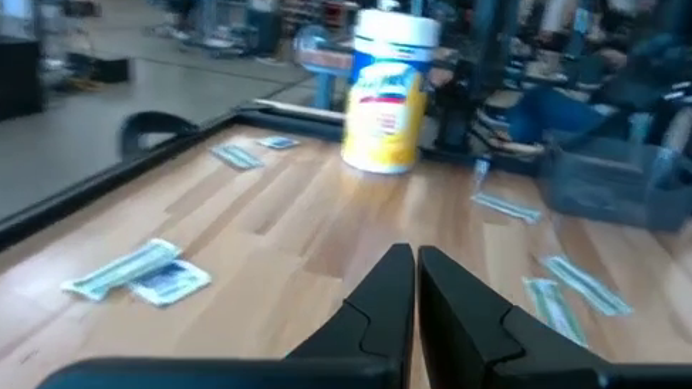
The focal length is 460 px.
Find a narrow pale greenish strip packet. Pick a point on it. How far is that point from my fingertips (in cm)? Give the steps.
Where the fingertips would meet: at (422, 271), depth ≈ 11.0 cm
Narrow pale greenish strip packet: at (580, 280), depth ≈ 46.2 cm
Forward = object depth - fingertip depth = 46.2 - 11.0 = 35.2 cm
Right of the fingertips ≈ 19.2 cm
Down from the fingertips ≈ 7.1 cm
Total distance = √(forward² + right² + down²) = √(35.2² + 19.2² + 7.1²) = 40.7 cm
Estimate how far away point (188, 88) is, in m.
3.89
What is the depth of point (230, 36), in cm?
470.0
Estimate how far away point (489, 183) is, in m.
0.68
